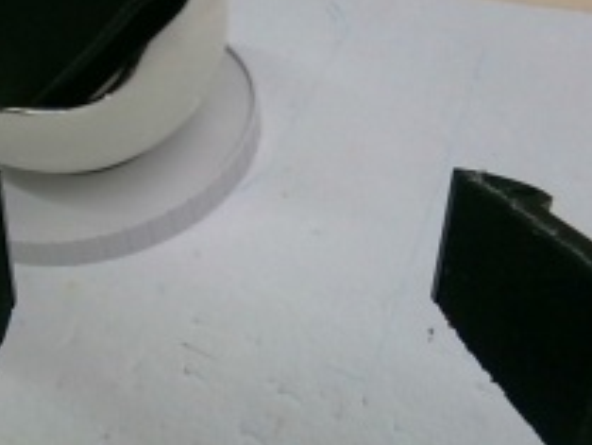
estimated depth of the spot at (228, 443) - 20.0 cm
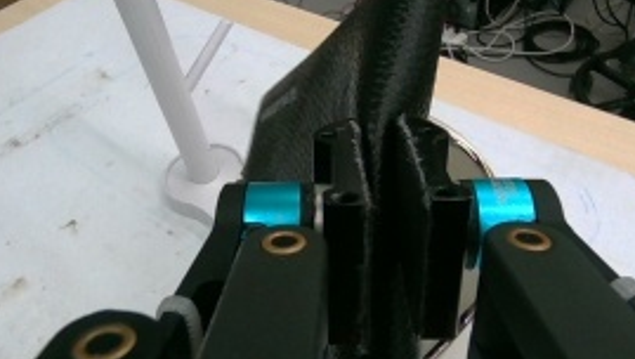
estimated depth of the spot at (81, 275) - 32.8 cm
